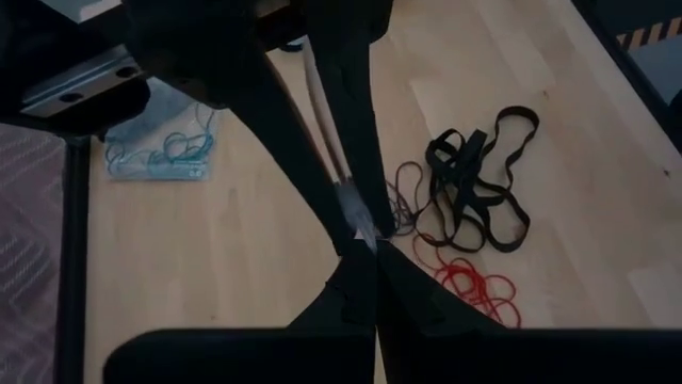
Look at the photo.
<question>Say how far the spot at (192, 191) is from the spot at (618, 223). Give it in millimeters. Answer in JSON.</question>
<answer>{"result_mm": 503}</answer>
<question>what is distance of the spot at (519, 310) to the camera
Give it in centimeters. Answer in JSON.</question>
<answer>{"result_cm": 34.9}</answer>
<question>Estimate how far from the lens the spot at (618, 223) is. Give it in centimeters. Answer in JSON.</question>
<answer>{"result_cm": 36.3}</answer>
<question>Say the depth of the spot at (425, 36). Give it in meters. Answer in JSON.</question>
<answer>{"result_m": 0.483}</answer>
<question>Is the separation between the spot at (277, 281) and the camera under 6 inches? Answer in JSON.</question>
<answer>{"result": false}</answer>
